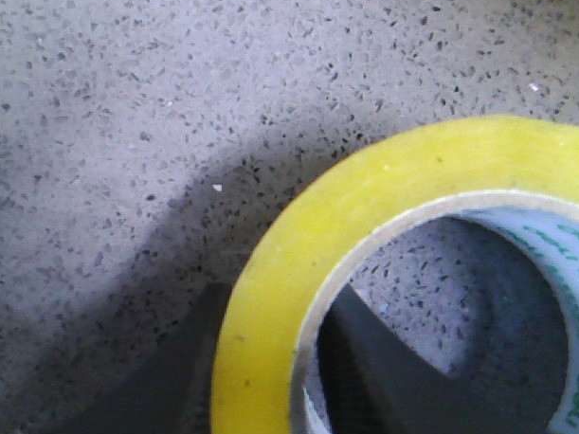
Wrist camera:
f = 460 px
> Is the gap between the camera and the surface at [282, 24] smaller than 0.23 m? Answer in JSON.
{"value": true}
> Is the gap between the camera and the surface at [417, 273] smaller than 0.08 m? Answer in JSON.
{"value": false}
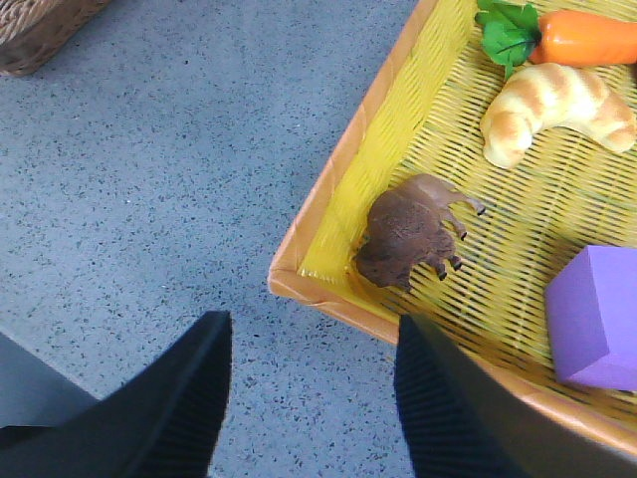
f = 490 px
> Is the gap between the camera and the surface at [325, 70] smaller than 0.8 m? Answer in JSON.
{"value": true}
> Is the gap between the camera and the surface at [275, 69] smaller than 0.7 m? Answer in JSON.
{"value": true}
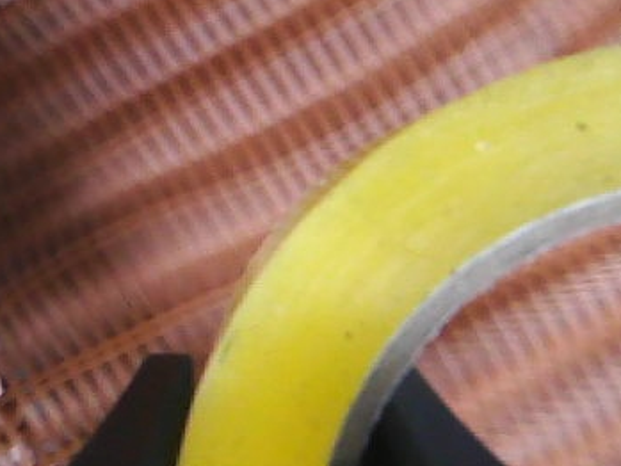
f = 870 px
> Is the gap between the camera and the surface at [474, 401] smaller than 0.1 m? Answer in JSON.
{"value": false}
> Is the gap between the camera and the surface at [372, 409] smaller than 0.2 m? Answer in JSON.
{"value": true}
